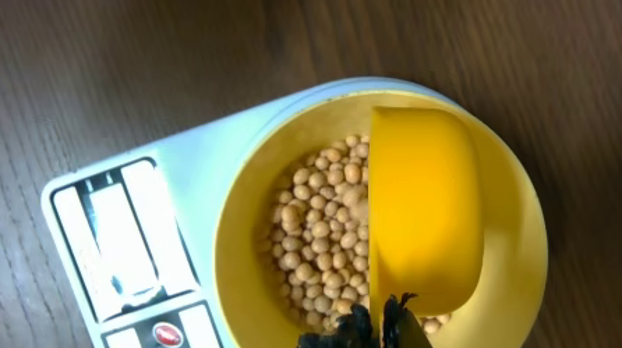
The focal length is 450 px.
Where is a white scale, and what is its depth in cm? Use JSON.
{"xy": [134, 208], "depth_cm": 21.3}
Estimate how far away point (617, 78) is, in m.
0.253
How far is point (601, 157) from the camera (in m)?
0.253
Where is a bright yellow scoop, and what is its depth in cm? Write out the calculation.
Position in the image: (426, 171)
Endpoints: (426, 109), (426, 315)
Span in pixels = 315 - 109 = 206 px
Actual span: about 5.5 cm
Distance = focal length * actual span / span in pixels = 450 * 5.5 / 206 = 12.0 cm
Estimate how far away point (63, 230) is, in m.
0.215
